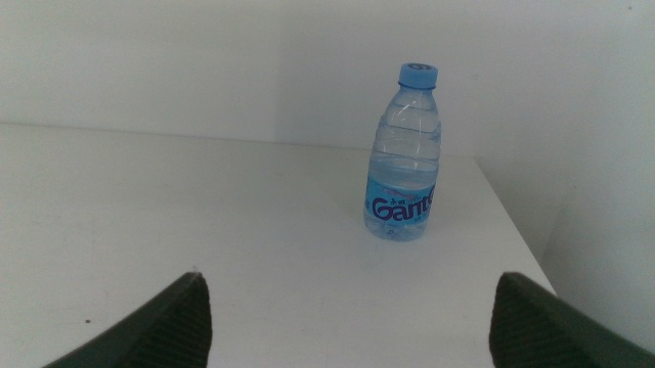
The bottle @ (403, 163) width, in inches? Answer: 2.3in
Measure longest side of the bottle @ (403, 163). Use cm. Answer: 16.1cm
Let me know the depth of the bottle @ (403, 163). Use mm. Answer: 408mm
